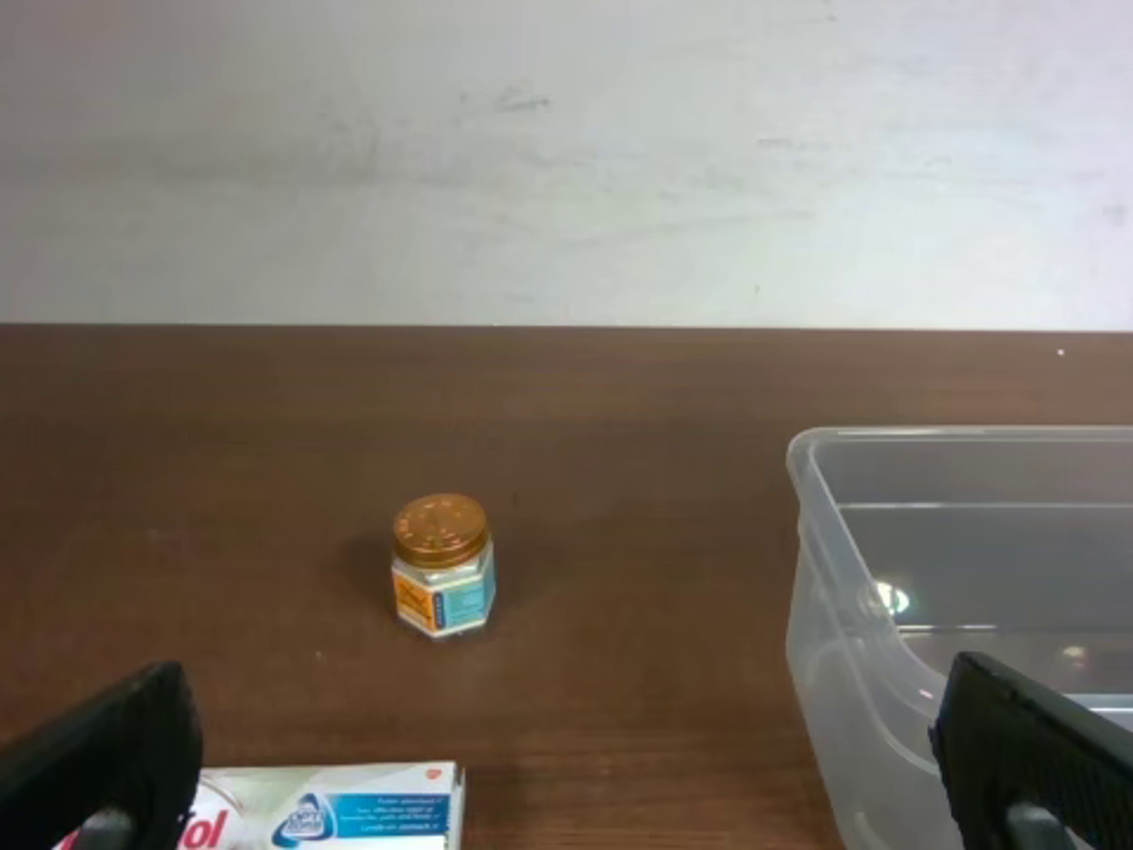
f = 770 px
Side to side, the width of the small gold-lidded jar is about 1.7 inches.
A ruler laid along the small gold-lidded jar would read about 2.4 inches.
